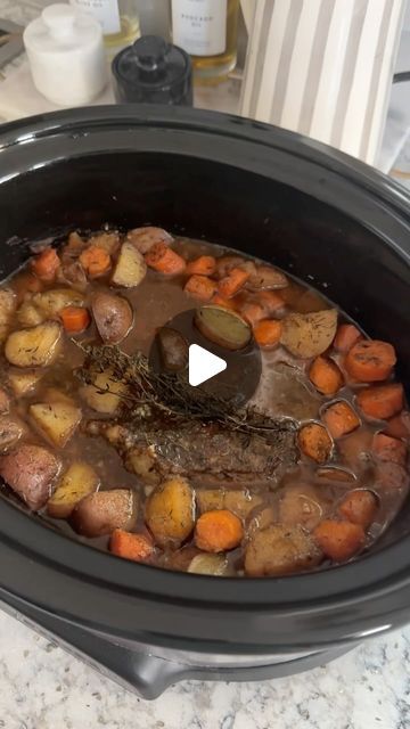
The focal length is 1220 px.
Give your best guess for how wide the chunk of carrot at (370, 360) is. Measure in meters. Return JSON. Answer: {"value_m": 0.029}
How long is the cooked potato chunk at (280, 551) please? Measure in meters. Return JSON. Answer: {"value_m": 0.045}
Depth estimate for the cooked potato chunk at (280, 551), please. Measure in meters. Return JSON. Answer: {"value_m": 0.742}
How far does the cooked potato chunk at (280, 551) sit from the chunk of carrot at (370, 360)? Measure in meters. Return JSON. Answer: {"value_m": 0.160}
